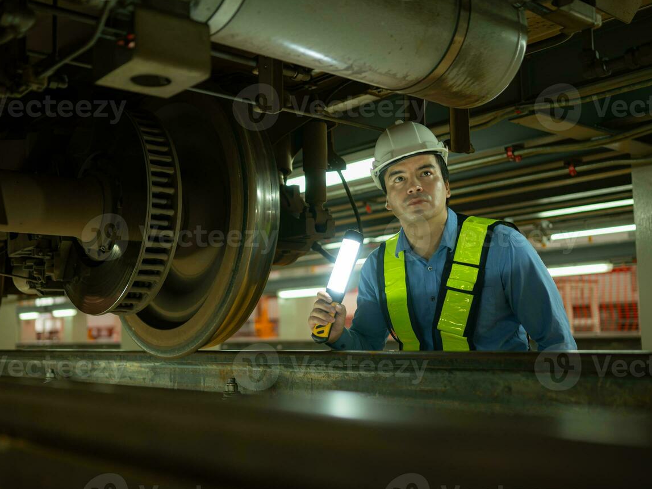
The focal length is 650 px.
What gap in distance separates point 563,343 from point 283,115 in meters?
1.26

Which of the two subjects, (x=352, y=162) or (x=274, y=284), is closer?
(x=352, y=162)

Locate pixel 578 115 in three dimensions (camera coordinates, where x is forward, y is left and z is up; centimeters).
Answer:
(379, -144, 74)

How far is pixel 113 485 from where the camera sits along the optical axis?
1.42 meters

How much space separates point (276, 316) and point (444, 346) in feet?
47.7

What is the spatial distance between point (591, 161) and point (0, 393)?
12.9ft

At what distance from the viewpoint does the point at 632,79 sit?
3.03m

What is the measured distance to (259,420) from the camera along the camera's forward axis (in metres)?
1.39

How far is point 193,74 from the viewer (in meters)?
1.11

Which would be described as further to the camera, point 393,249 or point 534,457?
point 393,249

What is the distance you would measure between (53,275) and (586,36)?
7.32ft

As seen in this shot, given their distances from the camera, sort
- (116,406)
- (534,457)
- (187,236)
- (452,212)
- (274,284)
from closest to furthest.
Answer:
1. (534,457)
2. (116,406)
3. (187,236)
4. (452,212)
5. (274,284)

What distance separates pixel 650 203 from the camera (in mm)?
4570

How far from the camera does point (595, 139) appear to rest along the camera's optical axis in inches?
155

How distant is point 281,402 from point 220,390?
2.01 feet

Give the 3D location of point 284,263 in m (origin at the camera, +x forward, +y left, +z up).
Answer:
(2.28, 0.15, -0.07)

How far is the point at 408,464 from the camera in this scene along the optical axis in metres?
1.17

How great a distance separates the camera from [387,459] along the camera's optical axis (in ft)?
3.88

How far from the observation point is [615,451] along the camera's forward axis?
107 cm

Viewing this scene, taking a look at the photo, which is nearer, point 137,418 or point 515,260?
point 137,418

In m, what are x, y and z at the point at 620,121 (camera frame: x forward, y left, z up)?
(3.92, -1.73, 0.72)

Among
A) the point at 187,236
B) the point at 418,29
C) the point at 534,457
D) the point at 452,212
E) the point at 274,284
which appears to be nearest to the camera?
the point at 534,457

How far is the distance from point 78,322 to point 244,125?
19411 mm
